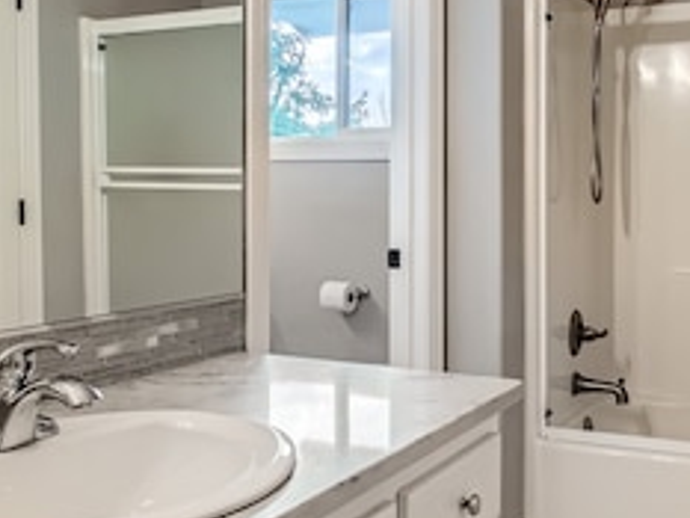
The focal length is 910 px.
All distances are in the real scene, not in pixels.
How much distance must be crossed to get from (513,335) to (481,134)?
1.98 ft

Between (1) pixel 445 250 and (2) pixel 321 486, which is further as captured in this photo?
(1) pixel 445 250

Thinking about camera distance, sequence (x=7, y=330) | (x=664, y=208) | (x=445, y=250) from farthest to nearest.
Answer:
(x=664, y=208) > (x=445, y=250) > (x=7, y=330)

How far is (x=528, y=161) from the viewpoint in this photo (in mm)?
2755

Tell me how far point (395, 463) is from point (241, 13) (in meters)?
1.03

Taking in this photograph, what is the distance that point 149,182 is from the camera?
169 centimetres

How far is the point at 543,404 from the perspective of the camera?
2822 mm

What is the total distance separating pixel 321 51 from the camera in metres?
3.37

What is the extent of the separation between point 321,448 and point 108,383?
1.82 feet

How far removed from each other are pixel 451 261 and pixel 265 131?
0.94 m

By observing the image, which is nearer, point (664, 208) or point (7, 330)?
point (7, 330)

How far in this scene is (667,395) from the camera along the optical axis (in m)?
3.33

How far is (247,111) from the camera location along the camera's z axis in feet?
6.04

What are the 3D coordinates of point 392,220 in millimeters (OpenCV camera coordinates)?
(143, -115, 2588)

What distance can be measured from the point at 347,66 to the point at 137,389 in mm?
2057

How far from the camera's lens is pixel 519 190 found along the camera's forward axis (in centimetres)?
274

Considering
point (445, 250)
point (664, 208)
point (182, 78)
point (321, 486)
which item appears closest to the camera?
point (321, 486)

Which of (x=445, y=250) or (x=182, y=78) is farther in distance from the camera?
(x=445, y=250)

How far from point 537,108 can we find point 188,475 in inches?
74.7

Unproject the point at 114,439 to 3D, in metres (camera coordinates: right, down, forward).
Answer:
(-0.30, 0.23, 1.26)

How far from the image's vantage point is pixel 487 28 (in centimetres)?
256

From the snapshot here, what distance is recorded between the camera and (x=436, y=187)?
257 centimetres

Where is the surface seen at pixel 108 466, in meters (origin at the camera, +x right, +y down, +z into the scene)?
(-0.30, 0.27, 1.25)
